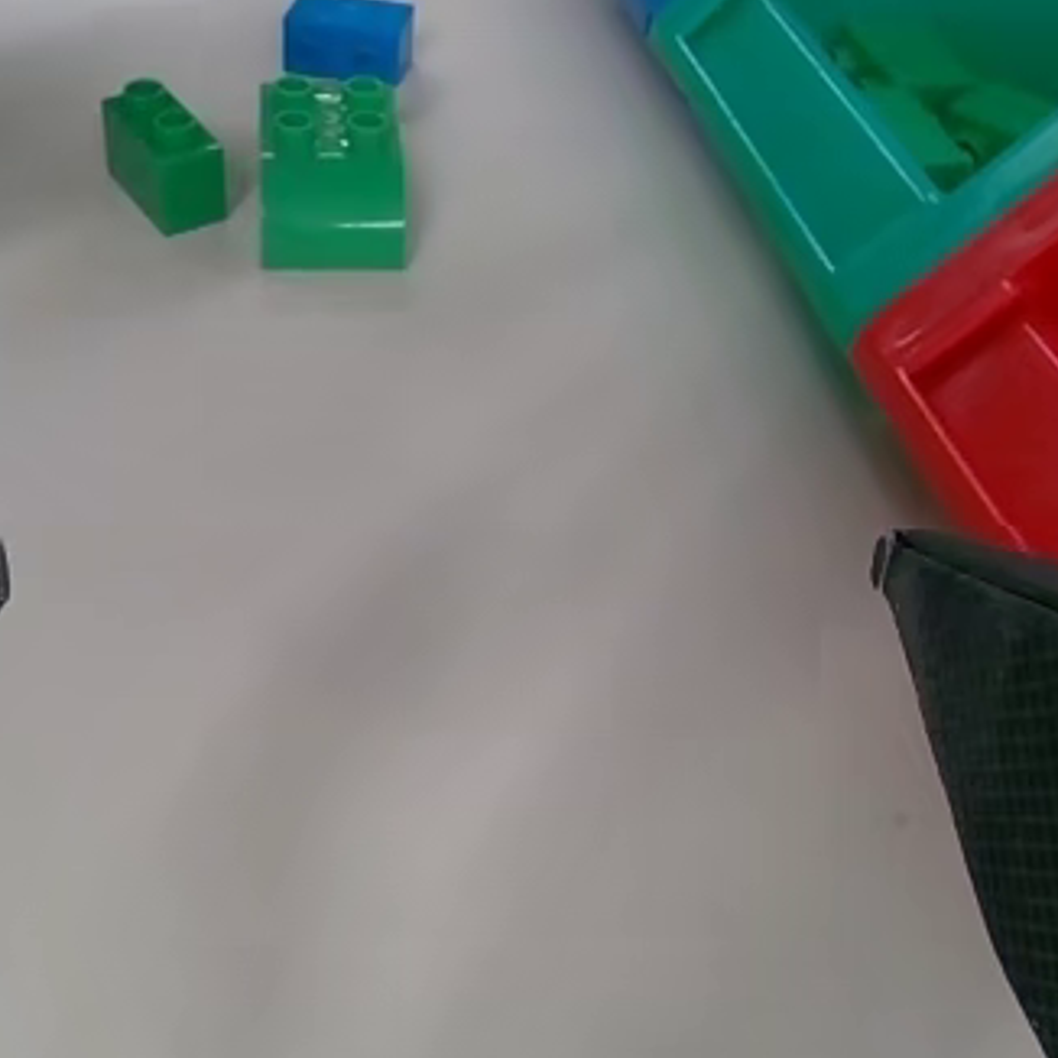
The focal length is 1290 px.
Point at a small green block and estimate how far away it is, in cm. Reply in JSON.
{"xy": [163, 157], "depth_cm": 27.0}
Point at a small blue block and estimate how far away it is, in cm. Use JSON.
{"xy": [335, 37], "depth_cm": 32.5}
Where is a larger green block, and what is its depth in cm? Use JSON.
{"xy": [864, 124], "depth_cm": 24.1}
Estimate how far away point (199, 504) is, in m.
0.220
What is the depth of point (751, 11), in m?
0.278
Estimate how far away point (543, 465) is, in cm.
23.1
